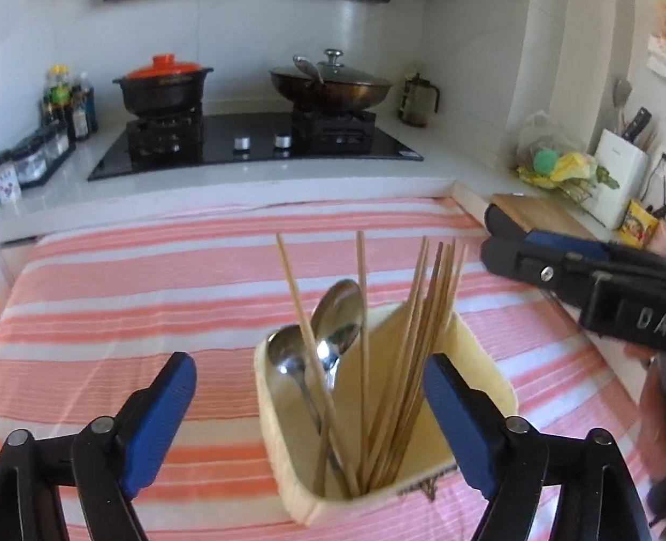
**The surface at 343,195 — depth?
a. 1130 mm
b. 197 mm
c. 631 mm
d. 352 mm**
c

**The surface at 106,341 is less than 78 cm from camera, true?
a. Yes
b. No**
a

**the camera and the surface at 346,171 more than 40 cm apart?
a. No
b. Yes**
b

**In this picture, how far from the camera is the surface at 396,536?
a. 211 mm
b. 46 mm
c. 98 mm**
a

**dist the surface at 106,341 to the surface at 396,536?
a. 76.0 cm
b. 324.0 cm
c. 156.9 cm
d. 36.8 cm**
d

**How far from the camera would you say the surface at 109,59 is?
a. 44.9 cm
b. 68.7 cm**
b

